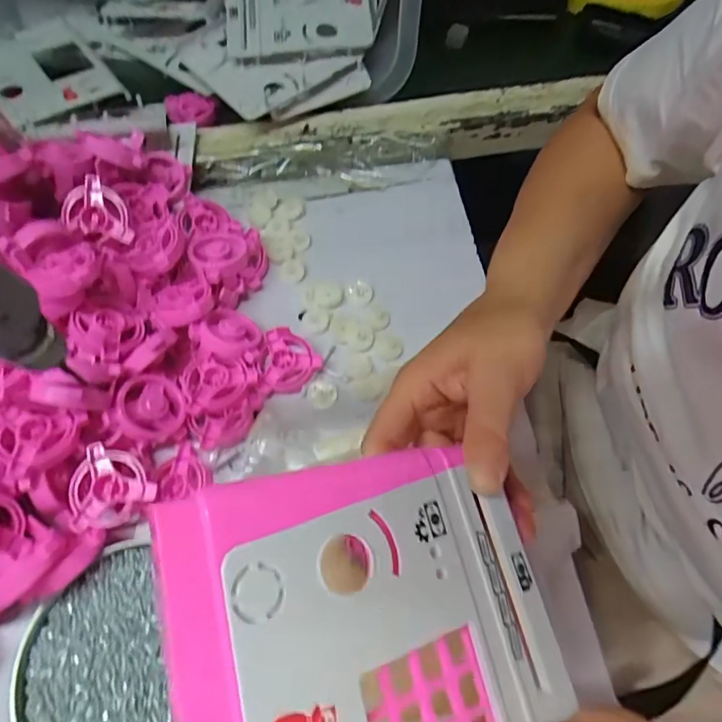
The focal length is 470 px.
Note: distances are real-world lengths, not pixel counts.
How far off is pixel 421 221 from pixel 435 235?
0.023 m

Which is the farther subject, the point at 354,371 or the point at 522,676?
the point at 354,371

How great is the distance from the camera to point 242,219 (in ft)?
1.496

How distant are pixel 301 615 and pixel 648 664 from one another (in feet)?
1.130

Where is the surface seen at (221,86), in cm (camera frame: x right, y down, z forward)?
(-14.0, -27.5, 47.4)

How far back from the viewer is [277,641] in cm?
15.7

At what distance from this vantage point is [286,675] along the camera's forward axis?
0.155 meters

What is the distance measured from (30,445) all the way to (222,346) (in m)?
0.138

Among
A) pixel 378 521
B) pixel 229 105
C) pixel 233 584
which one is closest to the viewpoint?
pixel 233 584

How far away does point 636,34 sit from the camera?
0.565 m

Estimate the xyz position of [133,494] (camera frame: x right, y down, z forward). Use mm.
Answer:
(-154, 90, 320)

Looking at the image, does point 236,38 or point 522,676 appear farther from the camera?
point 236,38

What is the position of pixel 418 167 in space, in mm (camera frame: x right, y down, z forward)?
(58, -195, 478)

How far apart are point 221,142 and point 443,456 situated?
412 mm

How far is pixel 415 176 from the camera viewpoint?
477 millimetres

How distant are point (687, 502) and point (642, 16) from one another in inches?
23.51

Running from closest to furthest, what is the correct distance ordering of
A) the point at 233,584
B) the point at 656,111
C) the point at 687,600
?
the point at 233,584 → the point at 656,111 → the point at 687,600

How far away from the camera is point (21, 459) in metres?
0.304

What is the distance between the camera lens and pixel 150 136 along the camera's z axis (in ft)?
1.461

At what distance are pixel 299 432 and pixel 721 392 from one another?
263 mm

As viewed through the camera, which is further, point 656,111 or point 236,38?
point 236,38

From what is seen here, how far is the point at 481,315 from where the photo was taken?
249 millimetres

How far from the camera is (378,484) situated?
205mm
